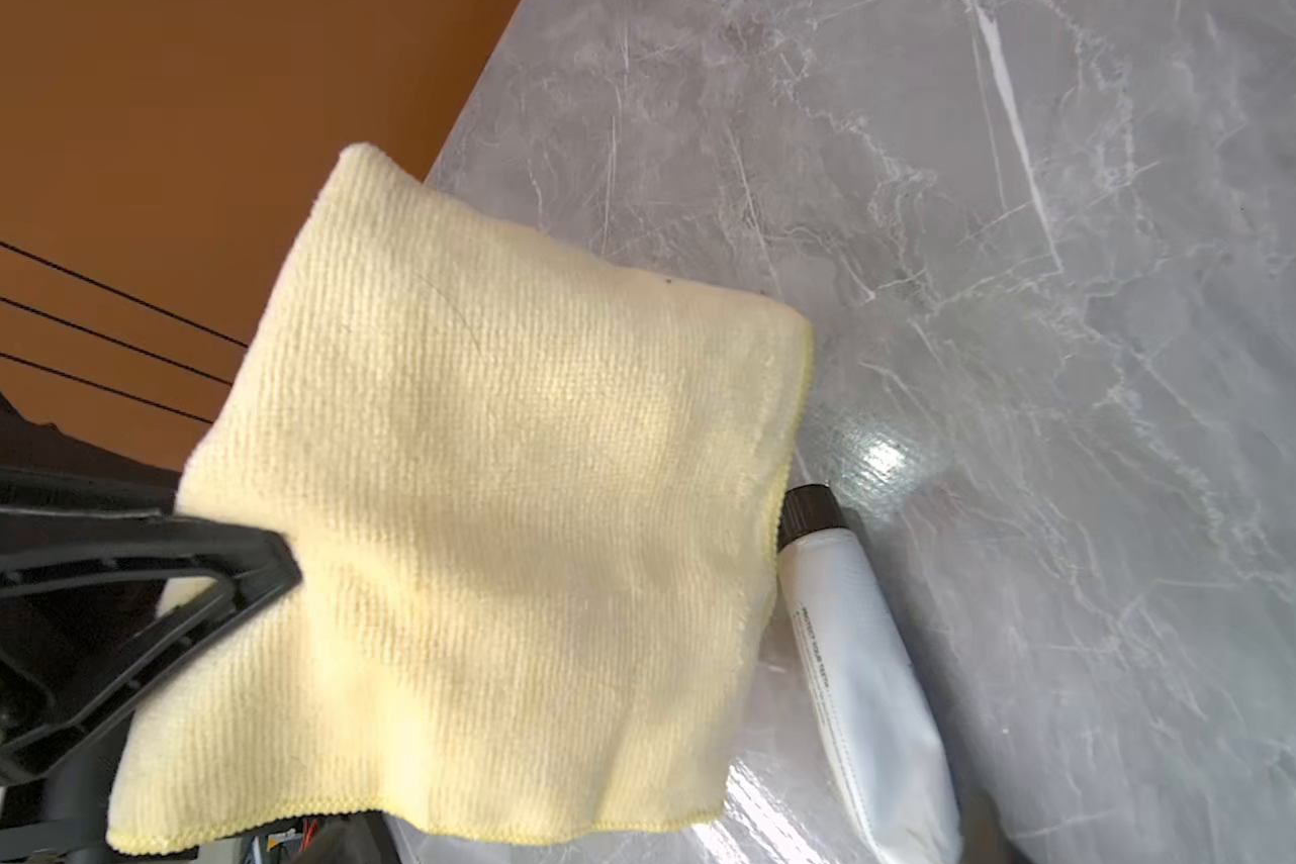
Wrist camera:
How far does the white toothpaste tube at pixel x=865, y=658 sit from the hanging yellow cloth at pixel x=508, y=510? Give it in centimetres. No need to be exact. Estimated: 14 centimetres.
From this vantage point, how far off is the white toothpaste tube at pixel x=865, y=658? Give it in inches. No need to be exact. Depth: 9 inches.
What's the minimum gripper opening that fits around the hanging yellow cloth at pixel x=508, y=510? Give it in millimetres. The hanging yellow cloth at pixel x=508, y=510: about 154 millimetres.
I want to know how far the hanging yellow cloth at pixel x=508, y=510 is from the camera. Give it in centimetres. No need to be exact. Approximately 17 centimetres.
